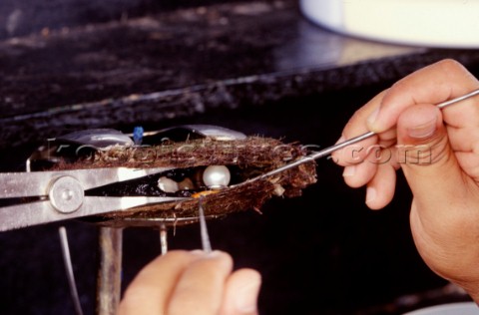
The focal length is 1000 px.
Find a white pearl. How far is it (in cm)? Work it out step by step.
Position in the image: (217, 176)
Edges: (203, 177), (231, 175)
Size in pixels = sqrt((231 - 203)**2 + (177 - 175)**2) = 28 px
Actual size ~ 1.3 cm
Depth = focal length * actual size / size in pixels = 1000 * 1.3 / 28 = 46.4 cm
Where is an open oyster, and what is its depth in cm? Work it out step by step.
Position in the image: (187, 168)
Edges: (29, 160), (314, 176)
Size in pixels = sqrt((314 - 29)**2 + (176 - 160)**2) = 285 px
Actual size ~ 13.7 cm
Depth = focal length * actual size / size in pixels = 1000 * 13.7 / 285 = 48.1 cm
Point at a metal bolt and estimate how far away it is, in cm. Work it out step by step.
Position in the image: (66, 194)
Edges: (63, 176), (69, 212)
Size in pixels = sqrt((69 - 63)**2 + (212 - 176)**2) = 36 px
Actual size ~ 1.7 cm
Depth = focal length * actual size / size in pixels = 1000 * 1.7 / 36 = 47.2 cm
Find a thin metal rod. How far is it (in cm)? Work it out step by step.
Position in the image: (204, 228)
Edges: (200, 197), (207, 252)
Size in pixels = sqrt((207 - 200)**2 + (252 - 197)**2) = 55 px
Actual size ~ 2.3 cm
Depth = focal length * actual size / size in pixels = 1000 * 2.3 / 55 = 41.8 cm
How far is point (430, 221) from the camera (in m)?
0.60
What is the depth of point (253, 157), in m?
0.48
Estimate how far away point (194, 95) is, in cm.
71.8
